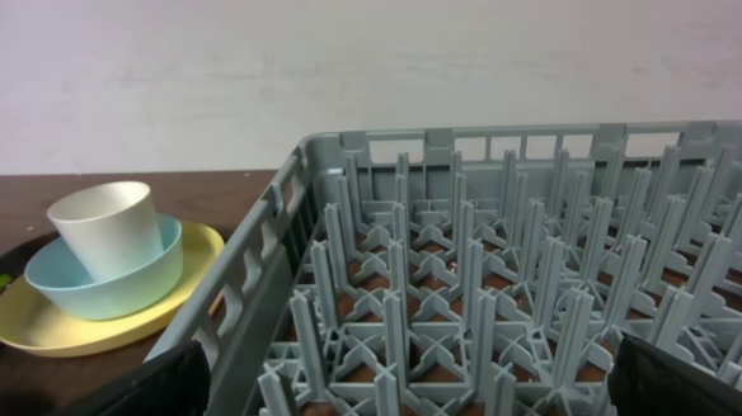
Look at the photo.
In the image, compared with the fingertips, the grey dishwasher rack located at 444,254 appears higher.
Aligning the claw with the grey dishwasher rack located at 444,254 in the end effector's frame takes 3.8 cm right and 11.8 cm down.
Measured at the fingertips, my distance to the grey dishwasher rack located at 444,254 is 30.6 cm.
